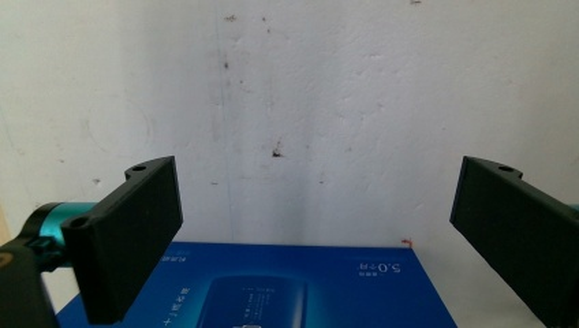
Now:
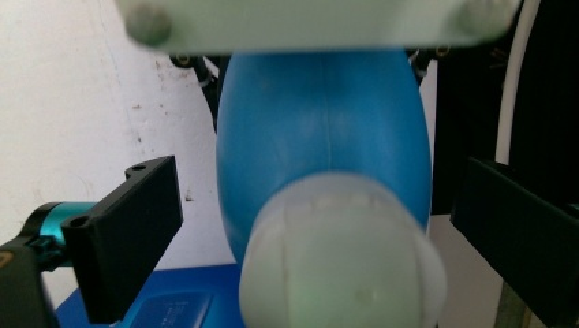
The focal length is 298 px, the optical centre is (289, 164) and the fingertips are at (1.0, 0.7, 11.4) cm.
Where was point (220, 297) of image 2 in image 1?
[316, 288]
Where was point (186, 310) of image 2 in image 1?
[274, 300]
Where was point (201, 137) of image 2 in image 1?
[309, 70]
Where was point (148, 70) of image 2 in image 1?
out of view
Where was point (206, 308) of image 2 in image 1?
[303, 299]
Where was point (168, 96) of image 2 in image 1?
[276, 6]
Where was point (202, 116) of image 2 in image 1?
[316, 40]
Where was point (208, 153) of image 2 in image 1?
[314, 94]
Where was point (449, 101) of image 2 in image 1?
out of view
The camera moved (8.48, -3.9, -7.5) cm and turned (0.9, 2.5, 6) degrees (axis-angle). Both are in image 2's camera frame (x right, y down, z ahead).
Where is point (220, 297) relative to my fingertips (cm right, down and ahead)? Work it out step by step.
Same point in image 1: (316, 288)
Lens distortion: small
With the camera's turn undone = (316, 288) rotated by (-0.9, -2.5, -6) degrees = (316, 290)
Disparity in x = 316 − 220 = 96 px
Pixels from centre = 316 − 289 = 27 px
Depth = (focal length × move right − pixels from centre × move ahead) / disparity = (298 × 8.48 − 27 × (-7.5)) / 96 = (2527.04 − (-202.5)) / 96 = 2729.54 / 96 = 28.4 cm
Right of the camera ≈ -6.7 cm
Down from the camera ≈ 12.8 cm
From the fingertips = (right, down, depth) − fingertips = (-6.7, 12.8, 28.4) − (1.0, 0.7, 11.4) = (-7.7, 12.1, 17.0) cm
Is that point where the fingertips would close? no
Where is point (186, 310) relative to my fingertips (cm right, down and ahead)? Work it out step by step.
Same point in image 1: (274, 300)
Lens distortion: small
With the camera's turn undone = (274, 300) rotated by (-0.9, -2.5, -6) degrees = (275, 308)
Disparity in x = 275 − 186 = 89 px
Pixels from centre = 275 − 289 = -14 px
Depth = (focal length × move right − pixels from centre × move ahead) / disparity = (298 × 8.48 − (-14) × (-7.5)) / 89 = (2527.04 − 105) / 89 = 2422.04 / 89 = 27.2 cm
Right of the camera ≈ -9.5 cm
Down from the camera ≈ 13.5 cm
From the fingertips = (right, down, depth) − fingertips = (-9.5, 13.5, 27.2) − (1.0, 0.7, 11.4) = (-10.5, 12.8, 15.8) cm
Is that point where the fingertips would close? no
